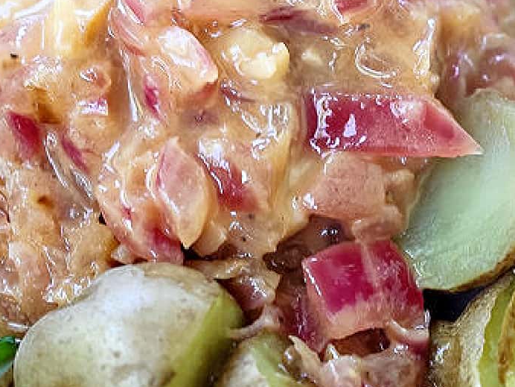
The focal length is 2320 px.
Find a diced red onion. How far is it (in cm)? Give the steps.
Location: (385, 124)
Edges: (308, 115), (479, 147)
Size in the image = sqrt((479 - 308)^2 + (147 - 115)^2) = 174 px
Physical size ≈ 2.5 cm
Distance from the camera = focal length * physical size / size in the image = 2320 * 2.5 / 174 = 33.3 cm
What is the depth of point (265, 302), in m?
0.327
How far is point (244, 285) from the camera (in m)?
0.329
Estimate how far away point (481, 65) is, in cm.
35.1
